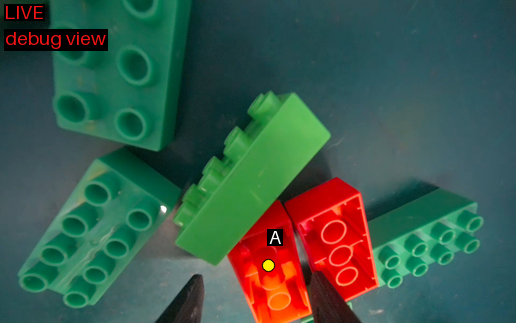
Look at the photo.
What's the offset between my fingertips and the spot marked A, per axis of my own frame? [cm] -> right by 0.7 cm, then up by 1.1 cm, then back by 0.3 cm
